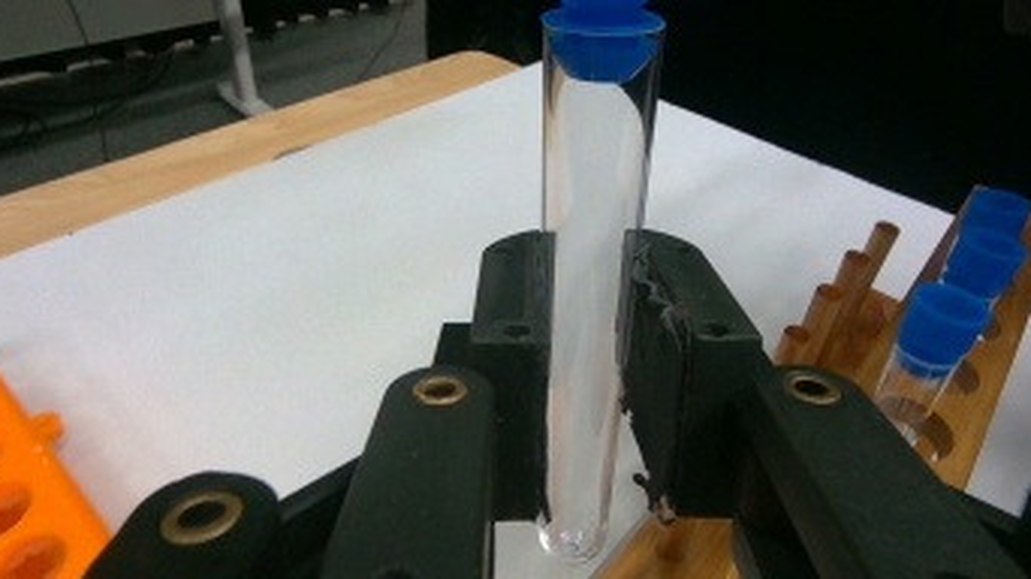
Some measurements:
Question: Determine the length of the blue cap near <948, 315>.
Answer: The actual length of the blue cap near <948, 315> is close to 0.022 m.

Question: Which one is more distant from the lens: the test tube near <598, 58> or the blue cap near <948, 315>?
Answer: Comparing the test tube near <598, 58> with the blue cap near <948, 315>, the object at greater depth is the blue cap.

Question: What's the as-the-crow-flies distance from the blue cap near <948, 315> to the test tube near <598, 58>?
Answer: Measured point to point, the blue cap near <948, 315> and the test tube near <598, 58> are 0.128 m apart.

